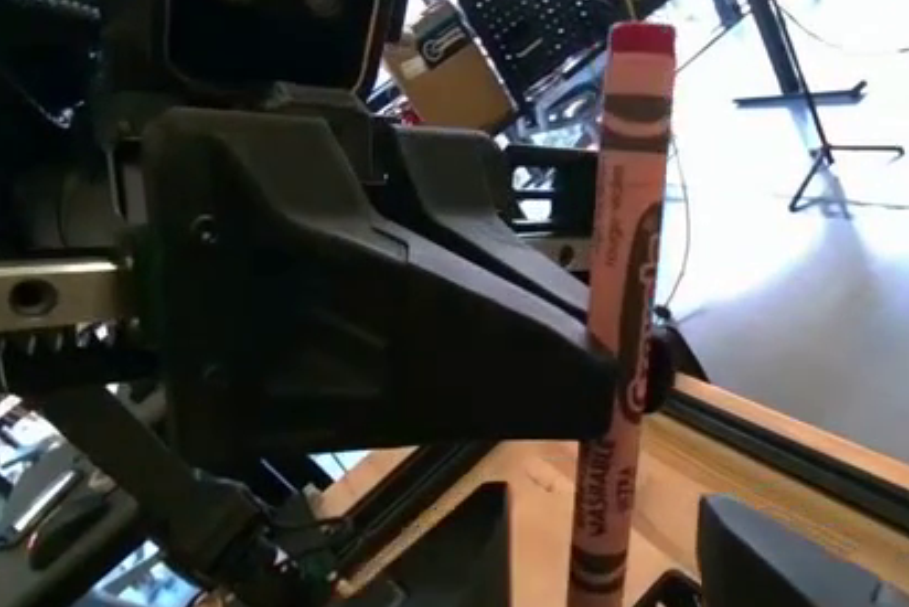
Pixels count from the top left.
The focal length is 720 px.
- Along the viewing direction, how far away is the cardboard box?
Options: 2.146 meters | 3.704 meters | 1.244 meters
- 2.146 meters
